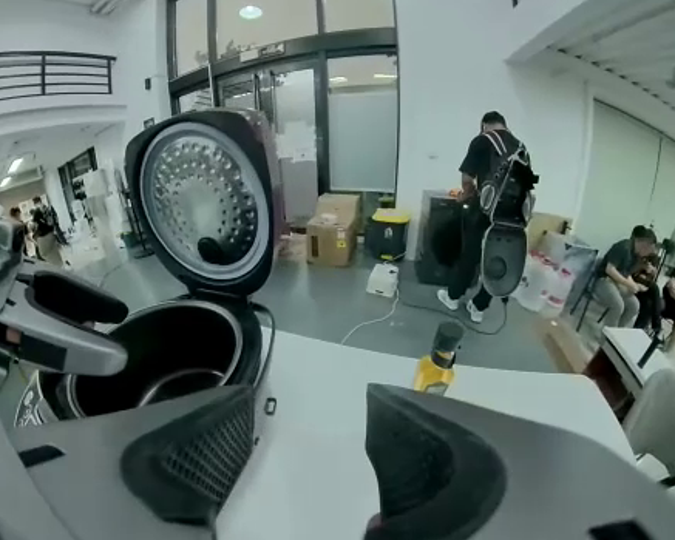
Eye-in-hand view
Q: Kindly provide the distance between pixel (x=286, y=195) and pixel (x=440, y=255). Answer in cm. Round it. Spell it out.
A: two hundred twenty centimetres
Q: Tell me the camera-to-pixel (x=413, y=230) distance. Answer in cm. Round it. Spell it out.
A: two hundred sixty-seven centimetres
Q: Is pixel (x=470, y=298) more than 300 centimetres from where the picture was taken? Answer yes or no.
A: no
